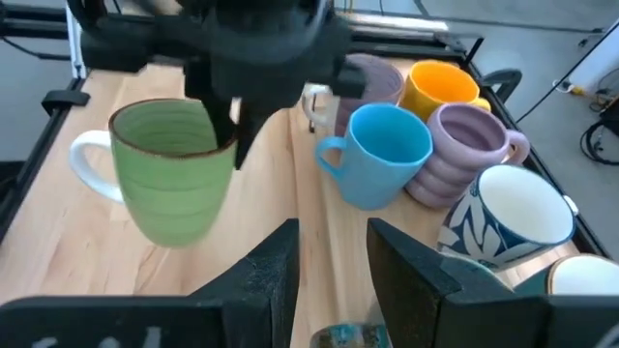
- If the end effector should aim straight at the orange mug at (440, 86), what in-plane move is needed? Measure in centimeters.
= 16.6 right, then 2.1 up
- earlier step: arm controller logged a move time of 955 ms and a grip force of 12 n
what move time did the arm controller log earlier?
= it logged a move time of 955 ms.
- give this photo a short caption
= robot gripper lifting a mug
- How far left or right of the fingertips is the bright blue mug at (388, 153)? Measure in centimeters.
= 8.4 right
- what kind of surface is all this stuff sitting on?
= a light wooden tabletop
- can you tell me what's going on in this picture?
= a black robot gripper is holding up a green mug by its rim, with a bunch of other colourful mugs gathered on the right side of a wooden table.
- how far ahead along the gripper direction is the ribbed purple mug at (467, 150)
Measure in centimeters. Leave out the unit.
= 20.2
